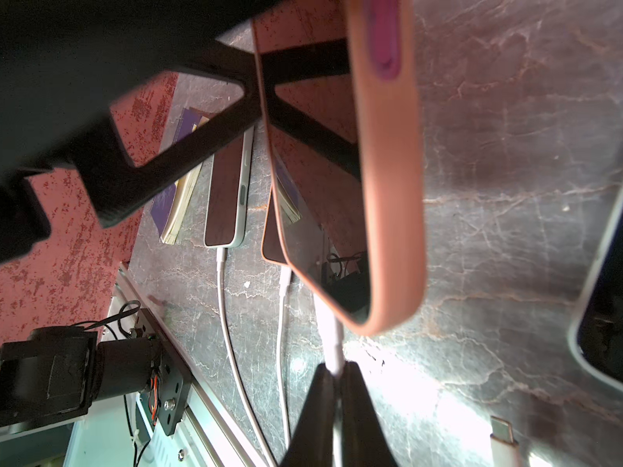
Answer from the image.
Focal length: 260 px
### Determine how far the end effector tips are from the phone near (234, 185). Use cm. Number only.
25.9

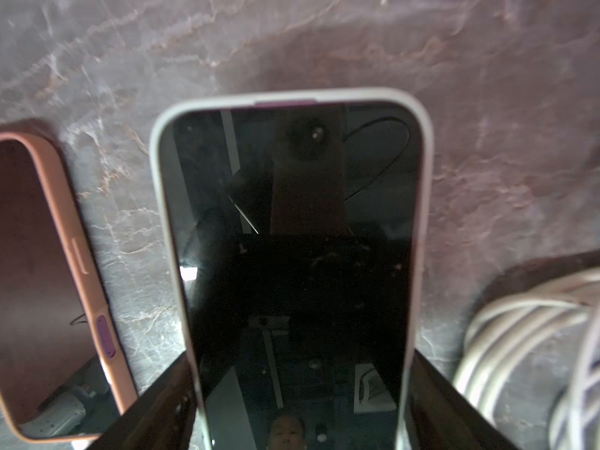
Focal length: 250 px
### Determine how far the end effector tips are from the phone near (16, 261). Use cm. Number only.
15.0

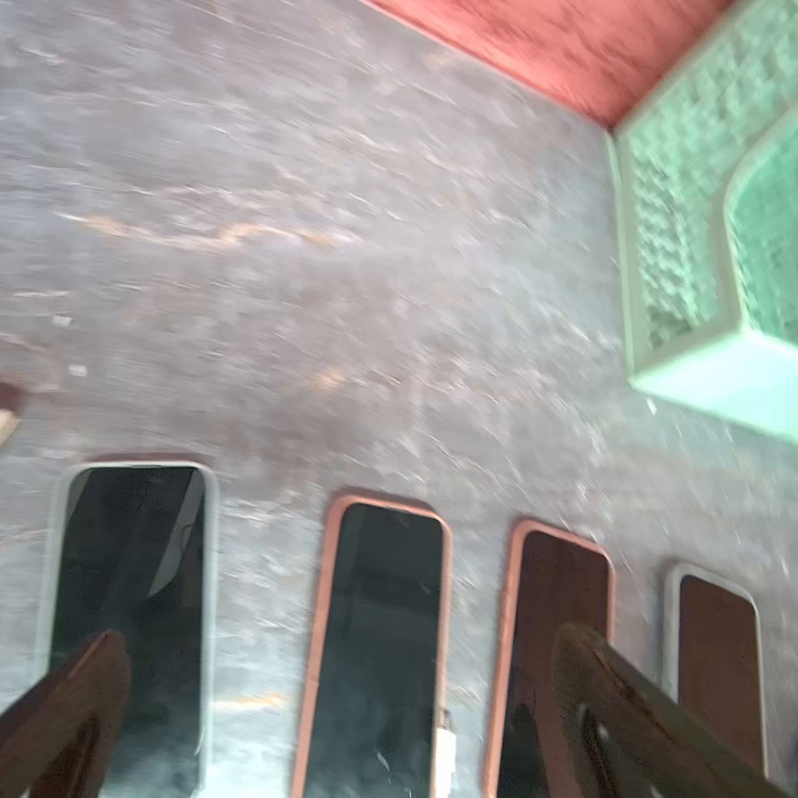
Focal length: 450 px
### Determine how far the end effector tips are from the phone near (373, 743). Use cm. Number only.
18.0

